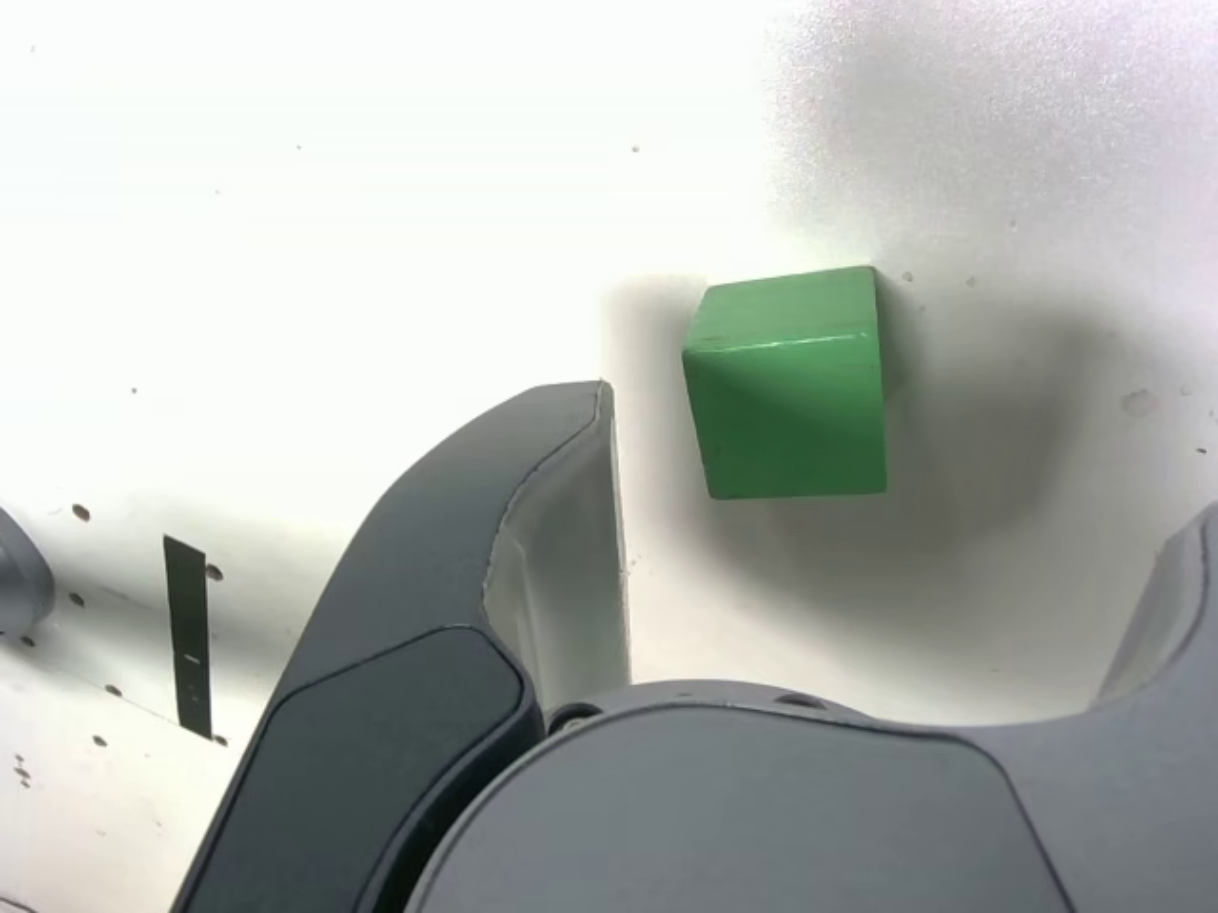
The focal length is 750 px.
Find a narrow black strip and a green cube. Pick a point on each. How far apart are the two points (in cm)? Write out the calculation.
Narrow black strip: pixel (183, 562), depth ≈ 31.6 cm
Green cube: pixel (781, 356), depth ≈ 15.4 cm
Gap across the image ≈ 22.7 cm
Depth gap = 31.6 − 15.4 = 16.2 cm
Straight-line distance = √(gap across the image² + depth gap²) = √(22.7² + 16.2²) = 27.9 cm
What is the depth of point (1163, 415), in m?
0.178
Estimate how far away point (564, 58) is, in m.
0.172
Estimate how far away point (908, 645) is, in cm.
23.7
